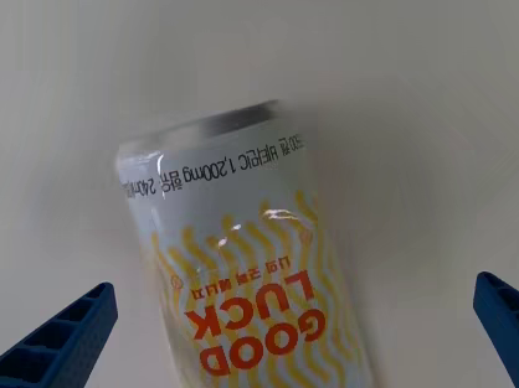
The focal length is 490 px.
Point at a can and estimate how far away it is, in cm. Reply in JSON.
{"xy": [253, 336], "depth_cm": 12.1}
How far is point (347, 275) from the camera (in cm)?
17.2
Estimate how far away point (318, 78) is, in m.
0.166
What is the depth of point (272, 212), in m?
0.122
